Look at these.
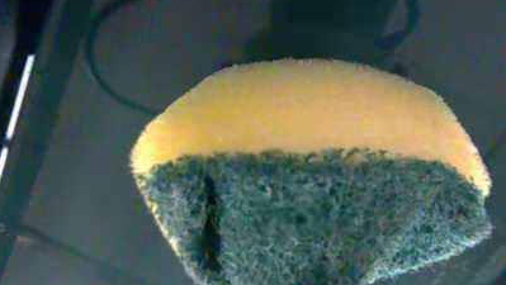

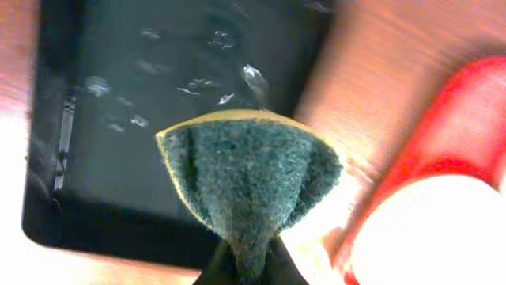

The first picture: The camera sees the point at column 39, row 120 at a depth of 12.4 centimetres.
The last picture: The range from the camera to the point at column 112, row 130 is 21.4 centimetres.
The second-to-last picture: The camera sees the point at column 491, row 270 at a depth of 12.0 centimetres.
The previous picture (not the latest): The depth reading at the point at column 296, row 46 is 10.4 centimetres.
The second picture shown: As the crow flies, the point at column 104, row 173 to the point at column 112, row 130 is 4.3 centimetres.
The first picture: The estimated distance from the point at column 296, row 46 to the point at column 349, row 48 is 1.3 centimetres.
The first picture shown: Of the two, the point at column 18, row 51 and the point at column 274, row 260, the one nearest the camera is the point at column 274, row 260.
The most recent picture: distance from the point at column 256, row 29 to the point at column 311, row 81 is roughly 6.3 centimetres
